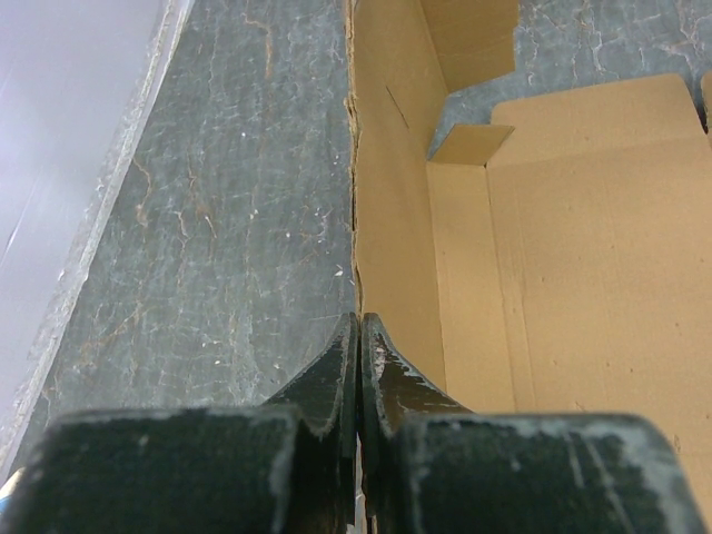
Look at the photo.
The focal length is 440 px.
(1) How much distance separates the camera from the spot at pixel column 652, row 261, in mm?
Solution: approximately 347 mm
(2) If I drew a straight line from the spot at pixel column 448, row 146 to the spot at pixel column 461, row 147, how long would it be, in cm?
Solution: approximately 1.1 cm
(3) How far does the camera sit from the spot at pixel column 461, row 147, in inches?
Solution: approximately 15.2 in
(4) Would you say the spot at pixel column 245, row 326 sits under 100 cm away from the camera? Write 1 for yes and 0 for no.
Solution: 1
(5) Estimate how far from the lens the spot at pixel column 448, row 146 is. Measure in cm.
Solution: approximately 38.8 cm
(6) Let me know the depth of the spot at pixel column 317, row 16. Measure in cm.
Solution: approximately 53.8 cm
